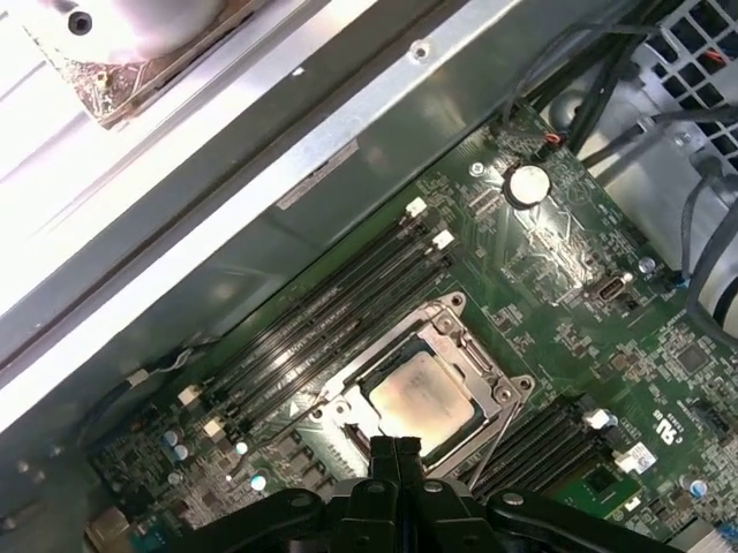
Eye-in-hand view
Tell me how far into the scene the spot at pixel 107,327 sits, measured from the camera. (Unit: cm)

9.5 centimeters

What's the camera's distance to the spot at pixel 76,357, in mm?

95 millimeters

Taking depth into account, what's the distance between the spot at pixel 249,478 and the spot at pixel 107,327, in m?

0.174 meters

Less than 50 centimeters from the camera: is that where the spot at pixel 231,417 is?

Yes

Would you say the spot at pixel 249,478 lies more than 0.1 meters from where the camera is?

Yes

